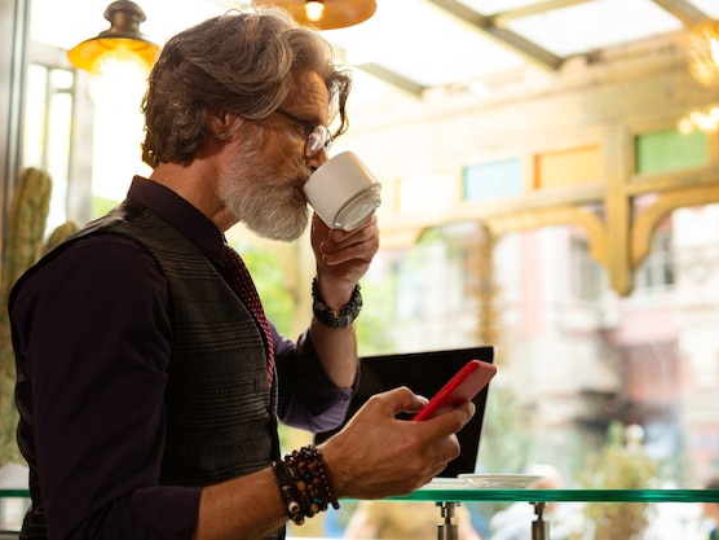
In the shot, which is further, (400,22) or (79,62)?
(400,22)

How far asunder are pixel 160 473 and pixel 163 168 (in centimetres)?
42

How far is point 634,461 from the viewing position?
540 cm

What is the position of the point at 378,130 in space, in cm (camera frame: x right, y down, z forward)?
(12, -87, 645)

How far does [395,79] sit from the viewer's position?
6111 millimetres

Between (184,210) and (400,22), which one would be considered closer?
(184,210)

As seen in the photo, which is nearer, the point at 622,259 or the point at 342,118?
the point at 342,118

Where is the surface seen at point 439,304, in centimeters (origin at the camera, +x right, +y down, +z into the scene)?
(48, 21, 630)

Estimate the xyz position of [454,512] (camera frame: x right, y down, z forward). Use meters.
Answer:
(0.13, 0.34, 1.46)

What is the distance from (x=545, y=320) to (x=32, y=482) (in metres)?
4.98

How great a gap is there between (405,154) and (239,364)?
5.31m

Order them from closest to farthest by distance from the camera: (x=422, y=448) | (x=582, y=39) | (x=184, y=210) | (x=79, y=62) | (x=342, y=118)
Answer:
(x=422, y=448)
(x=184, y=210)
(x=342, y=118)
(x=79, y=62)
(x=582, y=39)

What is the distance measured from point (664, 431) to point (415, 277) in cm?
183

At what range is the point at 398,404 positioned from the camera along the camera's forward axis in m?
1.00

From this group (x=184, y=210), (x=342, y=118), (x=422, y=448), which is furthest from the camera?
(x=342, y=118)

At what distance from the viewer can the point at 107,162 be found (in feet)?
13.8

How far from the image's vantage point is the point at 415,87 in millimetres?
6241

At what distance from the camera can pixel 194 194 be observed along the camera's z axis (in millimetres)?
1286

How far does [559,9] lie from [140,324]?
14.3ft

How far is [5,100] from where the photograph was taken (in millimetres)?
3316

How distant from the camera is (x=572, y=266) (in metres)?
5.95

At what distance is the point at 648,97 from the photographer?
5.41 meters

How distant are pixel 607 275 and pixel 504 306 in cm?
62
